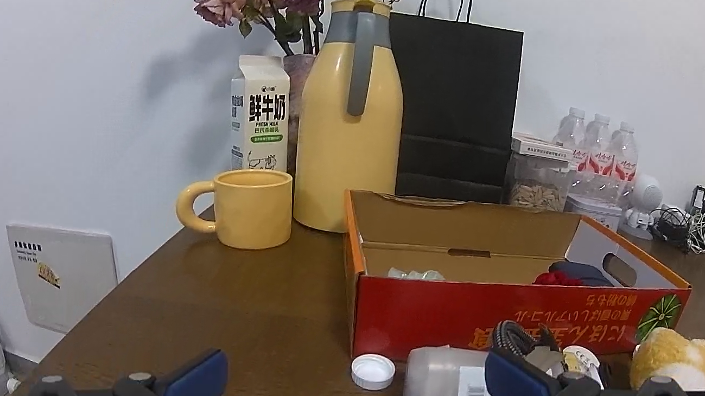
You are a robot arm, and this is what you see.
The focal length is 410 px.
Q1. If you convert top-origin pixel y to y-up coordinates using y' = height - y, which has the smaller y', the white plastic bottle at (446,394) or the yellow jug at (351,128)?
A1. The white plastic bottle

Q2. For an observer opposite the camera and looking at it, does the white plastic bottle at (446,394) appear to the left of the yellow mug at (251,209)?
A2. Yes

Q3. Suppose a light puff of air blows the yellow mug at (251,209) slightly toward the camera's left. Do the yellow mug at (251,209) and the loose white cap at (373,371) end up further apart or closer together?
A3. Further apart

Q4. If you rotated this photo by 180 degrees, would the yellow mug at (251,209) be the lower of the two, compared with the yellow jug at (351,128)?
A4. No

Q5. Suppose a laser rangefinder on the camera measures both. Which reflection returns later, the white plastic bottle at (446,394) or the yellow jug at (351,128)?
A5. The yellow jug

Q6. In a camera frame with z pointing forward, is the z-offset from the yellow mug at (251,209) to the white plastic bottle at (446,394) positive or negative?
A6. Negative

